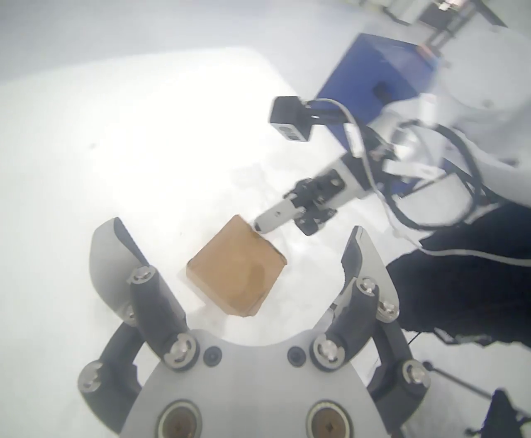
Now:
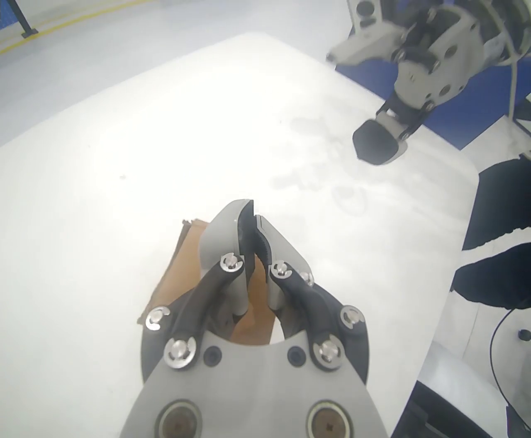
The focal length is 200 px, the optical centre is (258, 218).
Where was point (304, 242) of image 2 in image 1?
hidden
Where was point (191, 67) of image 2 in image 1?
[182, 64]
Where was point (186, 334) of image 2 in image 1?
on the gripper
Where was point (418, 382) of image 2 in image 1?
hidden
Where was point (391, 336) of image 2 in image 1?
[280, 319]
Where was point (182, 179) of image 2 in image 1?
[146, 161]
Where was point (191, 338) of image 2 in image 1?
on the gripper
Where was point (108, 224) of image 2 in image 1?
[70, 183]
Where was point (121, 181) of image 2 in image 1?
[91, 148]
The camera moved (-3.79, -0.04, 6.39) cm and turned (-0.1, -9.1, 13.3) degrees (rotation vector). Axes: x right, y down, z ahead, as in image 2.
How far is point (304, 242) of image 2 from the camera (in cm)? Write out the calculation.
Match in image 1: hidden, so can't triangulate
Estimated depth ≈ 24.6 cm
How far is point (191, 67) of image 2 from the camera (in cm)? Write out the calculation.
Match in image 1: (182, 64)
Lens distortion: too large to triangulate
Estimated depth ≈ 37.0 cm
